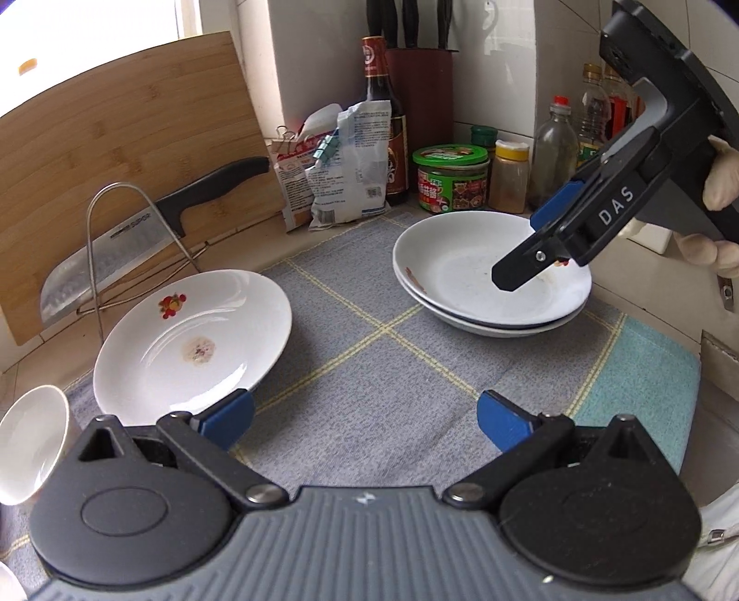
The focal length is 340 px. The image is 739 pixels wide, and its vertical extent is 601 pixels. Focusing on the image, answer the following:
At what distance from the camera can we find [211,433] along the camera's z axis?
0.332 ft

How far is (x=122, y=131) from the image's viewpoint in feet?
0.845

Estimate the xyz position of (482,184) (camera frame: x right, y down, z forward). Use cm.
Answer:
(15.3, -16.4, 41.3)

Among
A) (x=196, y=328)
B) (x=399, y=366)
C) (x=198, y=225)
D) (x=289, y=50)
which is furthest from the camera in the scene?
(x=289, y=50)

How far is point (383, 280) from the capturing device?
33.4 centimetres

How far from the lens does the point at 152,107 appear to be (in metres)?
0.270

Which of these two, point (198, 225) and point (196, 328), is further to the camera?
point (198, 225)

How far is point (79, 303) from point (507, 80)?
1.973ft

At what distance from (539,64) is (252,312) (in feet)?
1.561

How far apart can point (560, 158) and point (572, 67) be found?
193 millimetres

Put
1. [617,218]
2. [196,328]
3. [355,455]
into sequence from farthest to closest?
[196,328] → [355,455] → [617,218]

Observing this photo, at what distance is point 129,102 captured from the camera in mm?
254

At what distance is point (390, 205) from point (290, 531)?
46.9 cm

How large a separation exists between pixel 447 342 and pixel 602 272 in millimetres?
221

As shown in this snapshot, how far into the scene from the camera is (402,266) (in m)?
0.289

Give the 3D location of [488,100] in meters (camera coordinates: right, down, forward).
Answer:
(0.185, -0.316, 0.428)

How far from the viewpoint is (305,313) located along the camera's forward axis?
0.307 meters

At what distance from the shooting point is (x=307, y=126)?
416mm

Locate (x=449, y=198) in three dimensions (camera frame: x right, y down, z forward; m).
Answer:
(0.107, -0.142, 0.416)

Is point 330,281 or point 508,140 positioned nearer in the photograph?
point 330,281

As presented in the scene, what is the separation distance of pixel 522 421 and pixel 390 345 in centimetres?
17.3

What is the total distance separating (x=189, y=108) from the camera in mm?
295

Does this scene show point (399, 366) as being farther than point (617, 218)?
Yes
